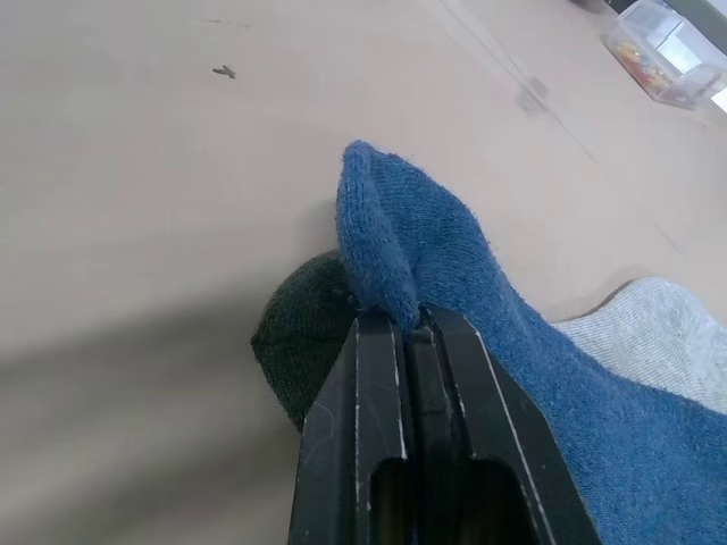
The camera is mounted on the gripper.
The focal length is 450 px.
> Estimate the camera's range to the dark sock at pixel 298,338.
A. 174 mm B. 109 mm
B.
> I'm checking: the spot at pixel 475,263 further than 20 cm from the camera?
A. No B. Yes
A.
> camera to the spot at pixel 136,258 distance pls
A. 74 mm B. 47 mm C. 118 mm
C.
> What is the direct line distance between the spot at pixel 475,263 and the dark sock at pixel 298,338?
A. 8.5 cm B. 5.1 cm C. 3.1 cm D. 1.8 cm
B.
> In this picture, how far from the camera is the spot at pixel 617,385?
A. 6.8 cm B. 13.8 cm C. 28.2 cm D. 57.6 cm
B.
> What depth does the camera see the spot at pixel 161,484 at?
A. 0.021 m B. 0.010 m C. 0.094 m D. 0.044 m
C.
